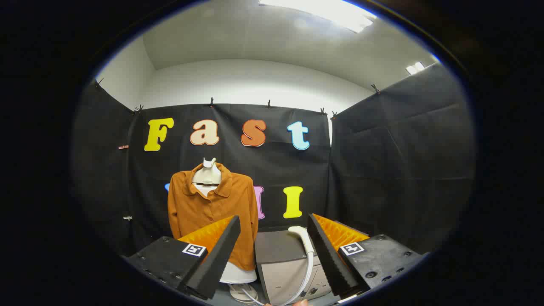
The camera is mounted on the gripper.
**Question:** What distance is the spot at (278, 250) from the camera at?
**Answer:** 484 mm.

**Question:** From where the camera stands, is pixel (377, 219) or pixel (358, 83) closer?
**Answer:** Pixel (377, 219).

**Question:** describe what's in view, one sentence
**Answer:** A gripper's two jaws point toward a brown button-up shirt on a white form, with a white handheld device on its right and colorful letters on black curtains behind.

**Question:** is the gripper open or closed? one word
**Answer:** Open

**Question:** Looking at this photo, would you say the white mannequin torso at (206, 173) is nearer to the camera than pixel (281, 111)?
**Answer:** Yes.

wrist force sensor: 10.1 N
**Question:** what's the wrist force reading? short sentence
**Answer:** The wrist force sensor reads 10.1 N.

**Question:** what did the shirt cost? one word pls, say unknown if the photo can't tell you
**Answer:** Unknown

